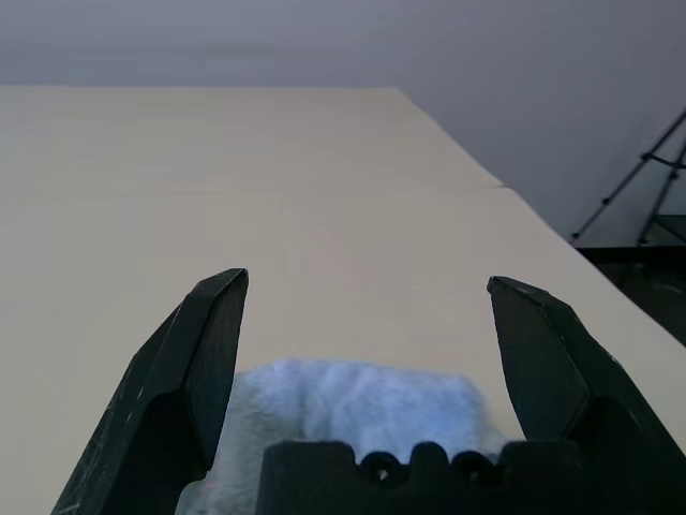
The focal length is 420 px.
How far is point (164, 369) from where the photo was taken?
78mm

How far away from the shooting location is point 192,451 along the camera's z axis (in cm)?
8.5

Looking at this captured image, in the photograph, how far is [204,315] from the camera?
0.09 metres

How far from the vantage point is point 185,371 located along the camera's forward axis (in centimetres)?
7.8

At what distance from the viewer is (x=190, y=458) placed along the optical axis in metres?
0.09

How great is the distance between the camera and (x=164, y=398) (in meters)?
0.07

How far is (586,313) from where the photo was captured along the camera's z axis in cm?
30.1
